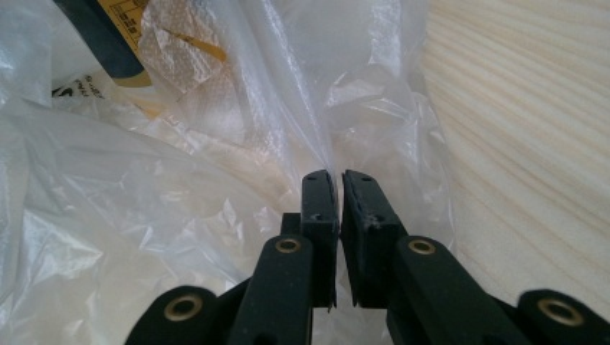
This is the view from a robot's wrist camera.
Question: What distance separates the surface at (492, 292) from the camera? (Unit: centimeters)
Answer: 11.1

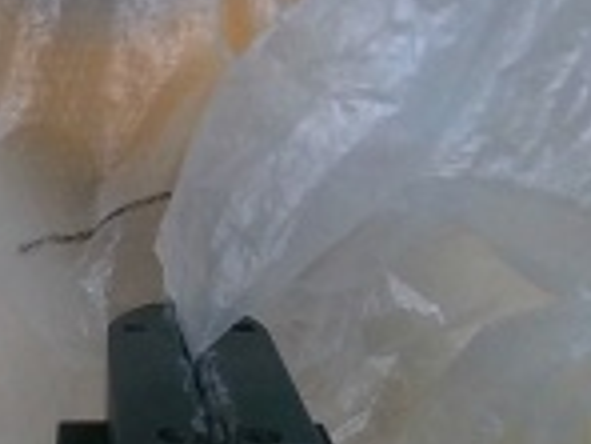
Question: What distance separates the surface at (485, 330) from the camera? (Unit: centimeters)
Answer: 17.9

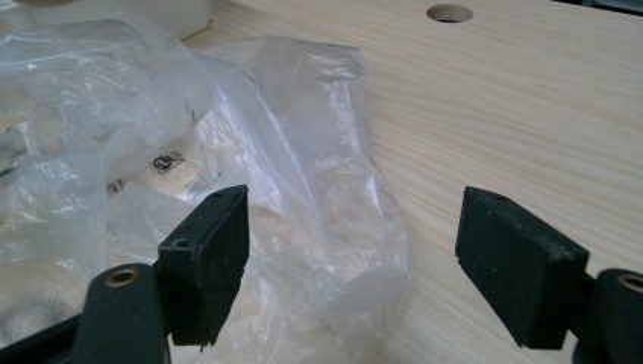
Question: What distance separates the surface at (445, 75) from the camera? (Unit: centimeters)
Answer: 29.0

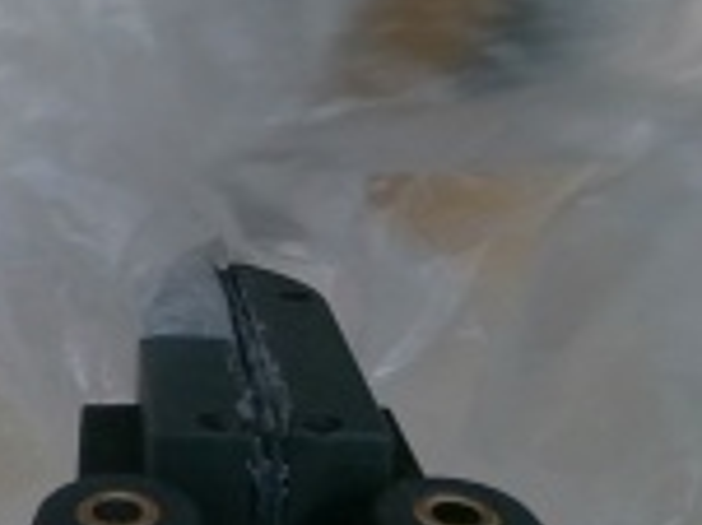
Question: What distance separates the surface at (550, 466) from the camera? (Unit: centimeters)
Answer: 17.8

